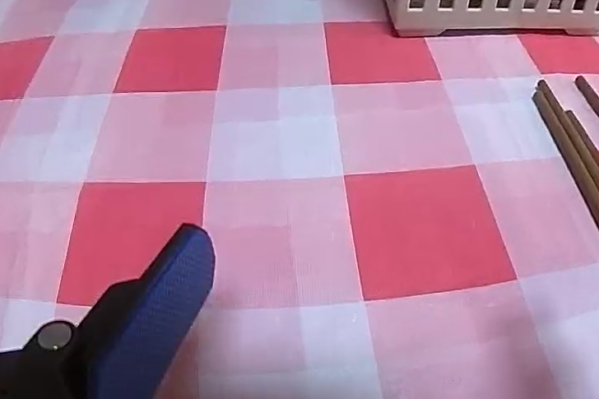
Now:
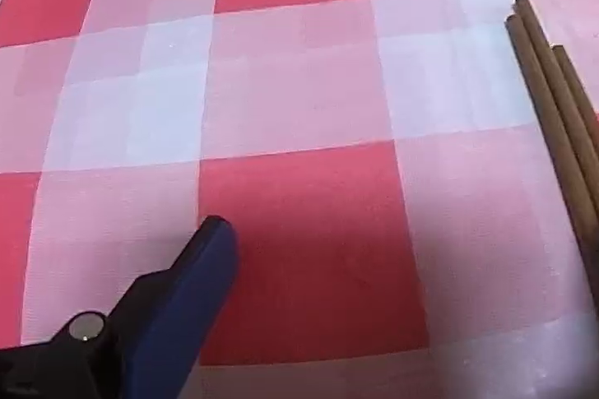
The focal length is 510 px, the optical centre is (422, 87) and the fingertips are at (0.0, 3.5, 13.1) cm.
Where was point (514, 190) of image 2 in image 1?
[553, 194]
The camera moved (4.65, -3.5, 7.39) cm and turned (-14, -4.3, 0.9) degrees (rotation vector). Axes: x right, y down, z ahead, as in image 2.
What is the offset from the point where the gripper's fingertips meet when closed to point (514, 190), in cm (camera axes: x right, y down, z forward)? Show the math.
In image 1: (553, 194)
Lens distortion: small
Corrected for the turn = (553, 194) rotated by (14, 4.3, -0.9) degrees = (592, 66)
Shift in y = 66 − 190 = -124 px
Pixels from centre = 66 − 87 = -21 px
Depth = (focal length × move down − pixels from centre × move ahead) / shift = (510 × (-3.5) − (-21) × 7.39) / (-124) = (-1785 − (-155.19)) / (-124) = -1629.81 / (-124) = 13.1 cm
Right of the camera = (x − centre x) × depth / focal length = (514 − 422) × 13.1 / 510 = 2.4 cm
Down from the camera = (y − centre y) × depth / focal length = (190 − 87) × 13.1 / 510 = 2.6 cm
Offset = (right, down, depth) − fingertips = (2.4, 2.6, 13.1) − (0.0, 3.5, 13.1) = (2.4, -0.9, 0.0) cm
Between the fingers? maybe
